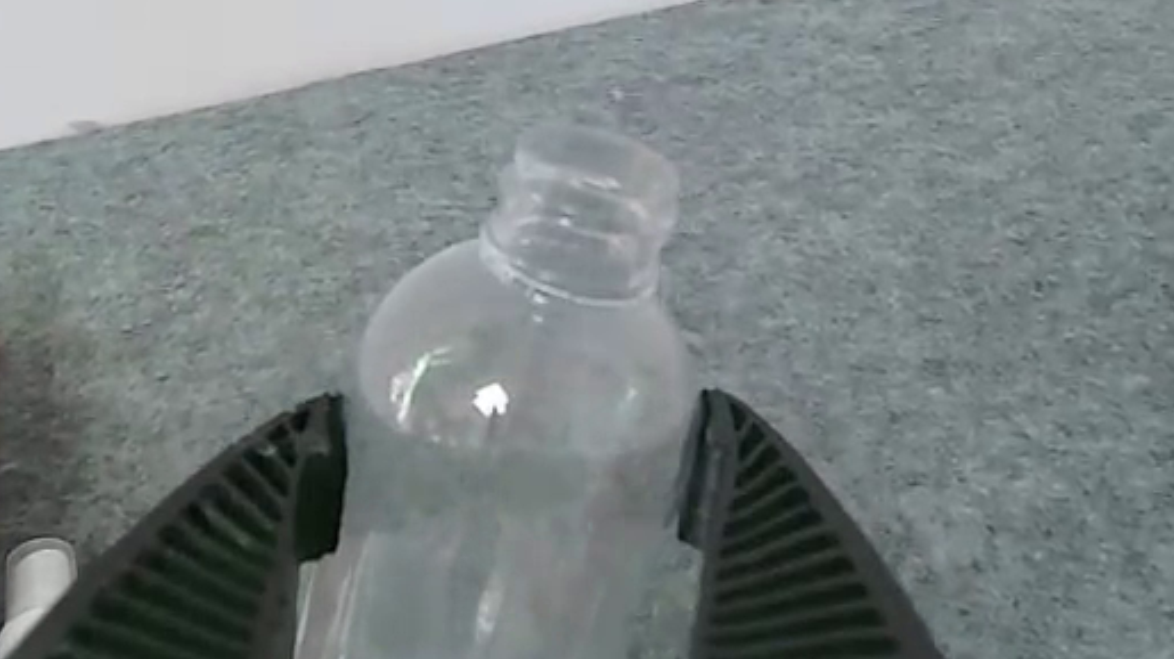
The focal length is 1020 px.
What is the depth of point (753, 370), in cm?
32.8
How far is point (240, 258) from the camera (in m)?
0.39
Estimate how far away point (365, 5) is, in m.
0.48
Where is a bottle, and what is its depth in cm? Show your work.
Pixel: (520, 407)
Endpoints: (350, 422), (673, 496)
Apparent size = sqrt((673 - 350)^2 + (496 - 422)^2) = 331 px
Actual size: about 4.1 cm
Depth = focal length * actual size / apparent size = 1020 * 4.1 / 331 = 12.6 cm
